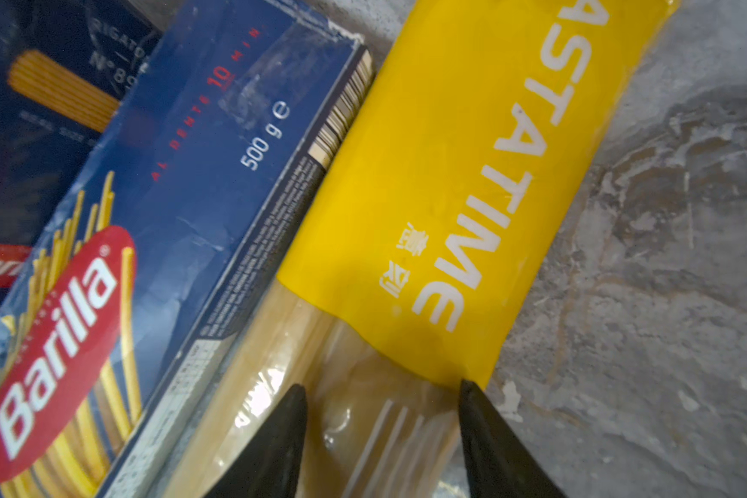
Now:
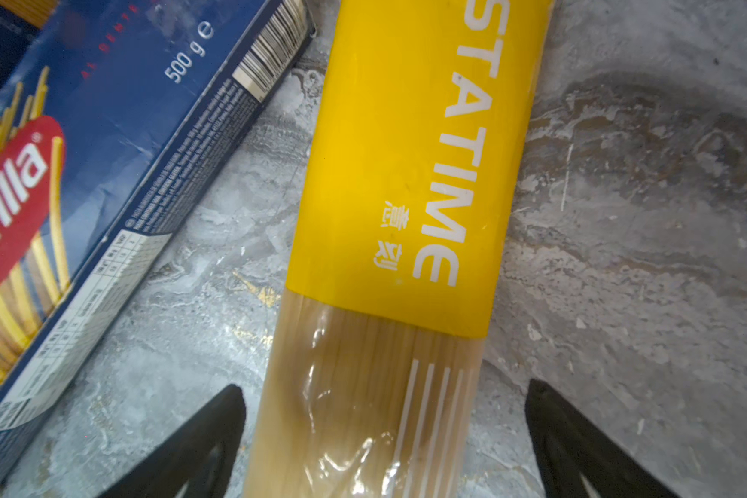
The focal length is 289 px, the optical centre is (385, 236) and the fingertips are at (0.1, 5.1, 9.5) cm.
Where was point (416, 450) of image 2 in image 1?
out of view
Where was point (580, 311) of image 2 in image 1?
[742, 368]
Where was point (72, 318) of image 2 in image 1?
[142, 451]
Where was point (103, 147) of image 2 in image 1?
[176, 252]
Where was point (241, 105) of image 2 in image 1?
[314, 181]
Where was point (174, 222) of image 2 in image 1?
[242, 319]
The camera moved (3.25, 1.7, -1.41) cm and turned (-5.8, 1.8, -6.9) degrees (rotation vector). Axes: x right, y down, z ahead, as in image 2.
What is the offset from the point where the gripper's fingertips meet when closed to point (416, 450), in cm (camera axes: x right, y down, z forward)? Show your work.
Match in image 1: out of view, so can't triangulate
Depth by eye ≈ 9.7 cm
Right of the camera ≈ 1.1 cm
Down from the camera ≈ 6.7 cm
From the fingertips = (right, down, depth) − fingertips = (1.1, 6.7, 9.7) − (0.1, 5.1, 9.5) = (1.0, 1.6, 0.2) cm
Between the fingers? maybe
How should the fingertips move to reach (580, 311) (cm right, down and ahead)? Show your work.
Match in image 1: (742, 368)
Lens distortion: small
Without the rotation = (742, 368) rotated by (5.8, -1.8, 6.9) degrees = (690, 368)
Disparity in x = 690 − 580 = 110 px
Pixels from centre = 690 − 385 = 305 px
Depth = (focal length × move right − pixels from centre × move ahead) / disparity = (289 × 3.25 − 305 × (-1.41)) / 110 = (939.25 − (-430.05)) / 110 = 1369.3 / 110 = 12.4 cm
Right of the camera ≈ 8.4 cm
Down from the camera ≈ 3.0 cm
From the fingertips = (right, down, depth) − fingertips = (8.4, 3.0, 12.4) − (0.1, 5.1, 9.5) = (8.3, -2.1, 2.9) cm
Between the fingers? no
